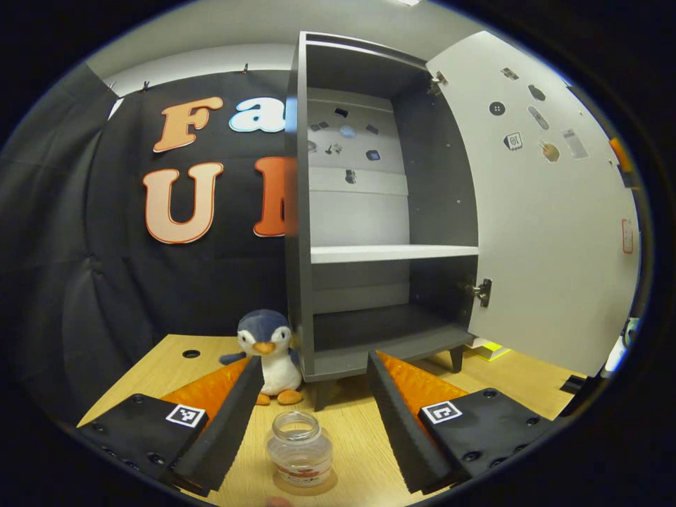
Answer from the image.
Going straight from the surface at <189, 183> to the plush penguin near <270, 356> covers 65.2 centimeters.
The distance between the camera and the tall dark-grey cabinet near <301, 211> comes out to 28.2 centimeters.
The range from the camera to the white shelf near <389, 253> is 32.2 centimeters.
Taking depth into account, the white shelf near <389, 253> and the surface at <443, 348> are 23.2 centimeters apart.
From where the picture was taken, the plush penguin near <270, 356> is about 35.7 centimeters away.
